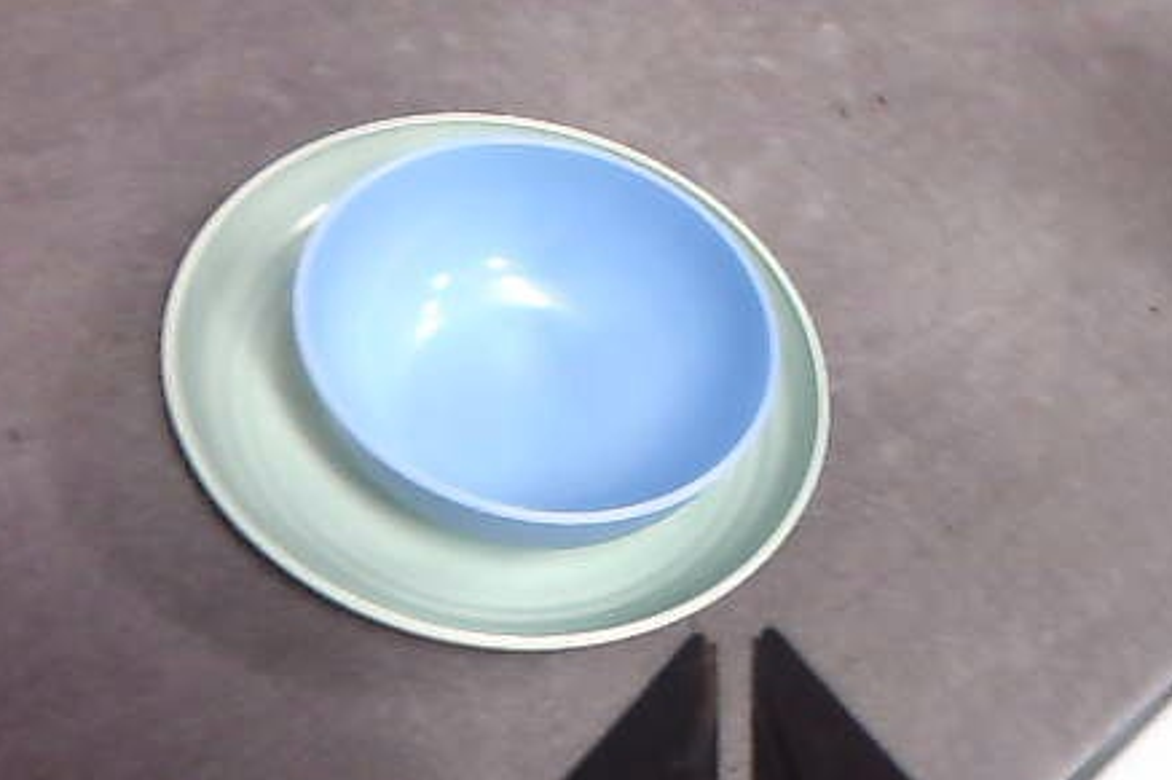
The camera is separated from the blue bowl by 40.7 centimetres.
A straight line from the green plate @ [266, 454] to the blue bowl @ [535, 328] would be 9.4 centimetres long.
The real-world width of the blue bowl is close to 14.1 centimetres.
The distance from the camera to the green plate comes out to 36.0 centimetres.
